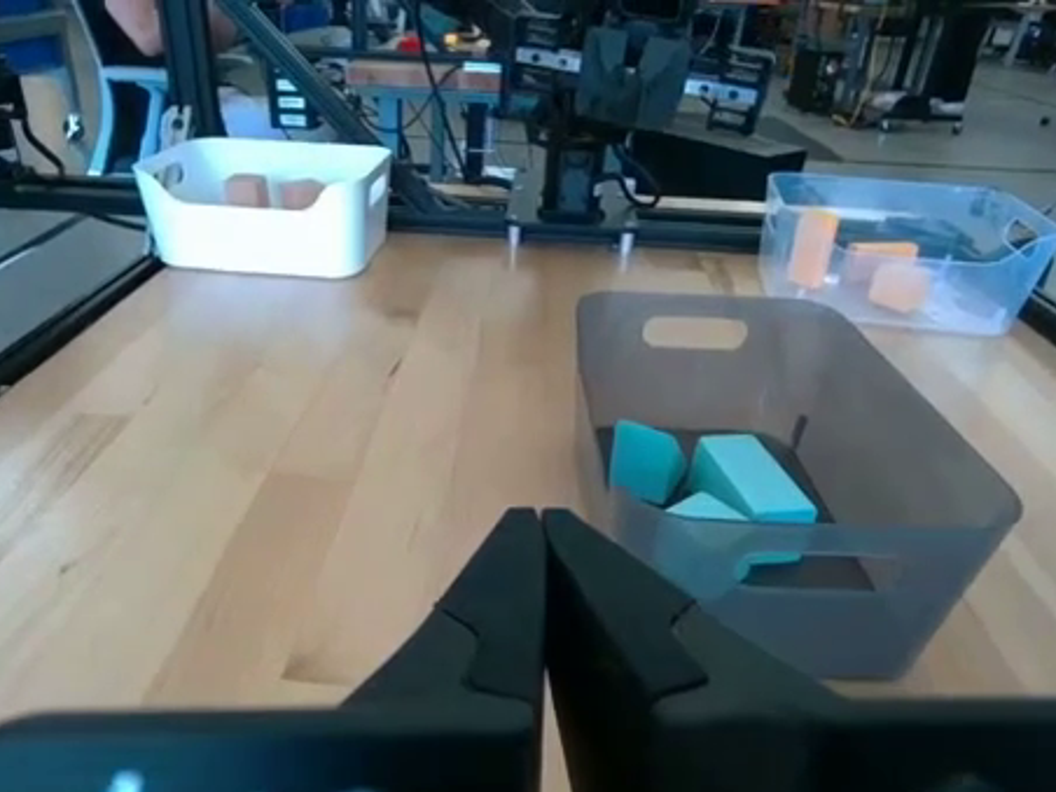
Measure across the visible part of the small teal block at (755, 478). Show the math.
Actual size ~ 6.1 cm
Opposite edges: (697, 451), (817, 508)
Size in the image = sqrt((817 - 697)**2 + (508 - 451)**2) = 133 px
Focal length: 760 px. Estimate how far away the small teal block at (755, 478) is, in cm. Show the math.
Distance = focal length * actual size / size in the image = 760 * 6.1 / 133 = 34.9 cm
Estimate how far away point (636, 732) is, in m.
0.064
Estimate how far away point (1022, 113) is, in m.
5.380
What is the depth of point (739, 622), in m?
0.274
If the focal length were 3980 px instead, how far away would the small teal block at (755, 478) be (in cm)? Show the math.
Distance = focal length * actual size / size in the image = 3980 * 6.1 / 133 = 182.5 cm
